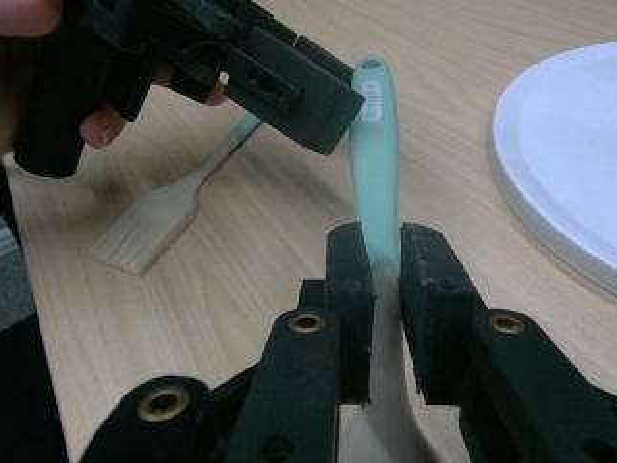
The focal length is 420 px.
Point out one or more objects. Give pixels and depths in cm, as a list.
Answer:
- mint-green utensil handle (375,145): 12.7 cm
- pale brush (160,213): 21.4 cm

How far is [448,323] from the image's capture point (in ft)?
0.232

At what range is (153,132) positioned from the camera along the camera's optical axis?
0.276 meters

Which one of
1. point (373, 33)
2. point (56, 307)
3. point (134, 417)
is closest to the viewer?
point (134, 417)

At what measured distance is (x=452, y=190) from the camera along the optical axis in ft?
0.666

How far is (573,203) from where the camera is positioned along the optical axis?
172 mm

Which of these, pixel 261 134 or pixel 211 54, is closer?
pixel 211 54

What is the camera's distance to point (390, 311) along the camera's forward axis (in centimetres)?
9.4

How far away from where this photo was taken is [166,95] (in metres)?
0.306

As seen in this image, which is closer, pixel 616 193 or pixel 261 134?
pixel 616 193

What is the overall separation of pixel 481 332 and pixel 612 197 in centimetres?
15.3

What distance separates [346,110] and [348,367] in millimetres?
84

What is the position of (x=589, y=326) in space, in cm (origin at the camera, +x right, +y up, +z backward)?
(10.5, -3.6, -14.7)

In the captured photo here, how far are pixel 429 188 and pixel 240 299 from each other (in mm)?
106

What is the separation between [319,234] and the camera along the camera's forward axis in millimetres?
197

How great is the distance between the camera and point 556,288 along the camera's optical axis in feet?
0.522

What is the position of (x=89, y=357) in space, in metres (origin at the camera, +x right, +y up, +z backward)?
(-0.086, -0.050, -0.173)

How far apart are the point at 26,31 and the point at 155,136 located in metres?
0.132
